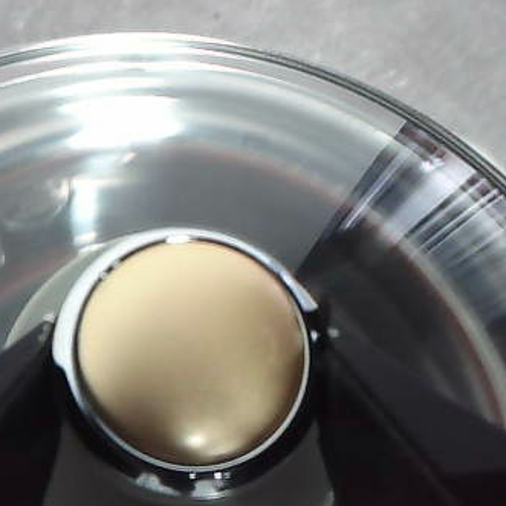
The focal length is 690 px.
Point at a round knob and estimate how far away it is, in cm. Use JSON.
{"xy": [191, 332], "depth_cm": 10.9}
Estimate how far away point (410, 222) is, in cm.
20.2
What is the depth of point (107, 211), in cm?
21.4
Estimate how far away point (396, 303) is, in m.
0.203
